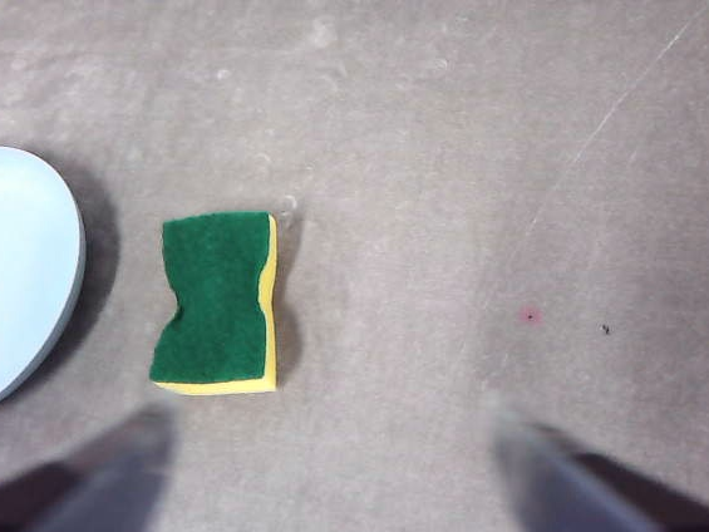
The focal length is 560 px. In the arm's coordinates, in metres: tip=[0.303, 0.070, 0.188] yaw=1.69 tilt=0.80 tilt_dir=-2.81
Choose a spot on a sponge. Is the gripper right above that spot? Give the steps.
Sponge: at (217, 303)
Going straight down, the gripper lands at: (402, 482)
Gap right in the image: about -0.094 m
Gap up in the image: about 0.092 m
Image right, in the arm's axes = (cos(yaw), sin(yaw)) = (cos(1.69), sin(1.69)) = (-0.119, 0.993)
Image up, in the arm's axes = (-sin(yaw), cos(yaw)) = (-0.993, -0.119)
Move = gap right * image right + gap up * image up = -0.094 * (-0.119, 0.993) + 0.092 * (-0.993, -0.119) = (-0.080, -0.104) m
Goal = tip + move = (0.303, 0.070) + (-0.080, -0.104) = (0.223, -0.034) m
Length of the move = sqrt((-0.080)^2 + (-0.104)^2) = 0.131 m
Lined up (within 0.02 m)? 0.131 >= 0.02, so no
